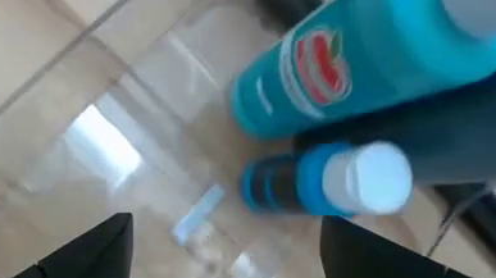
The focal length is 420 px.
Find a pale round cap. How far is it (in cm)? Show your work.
Location: (365, 177)
Edges: (367, 145), (367, 214)
Span in the image = 214 − 145 = 69 px
Physical span ≈ 2.6 cm
Depth = focal length × physical span / span in the image = 420 × 2.6 / 69 = 15.8 cm
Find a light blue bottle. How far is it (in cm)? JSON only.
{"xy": [409, 37], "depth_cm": 12.1}
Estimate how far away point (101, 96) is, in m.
0.235
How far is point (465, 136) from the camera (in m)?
0.146
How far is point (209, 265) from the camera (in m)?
0.243
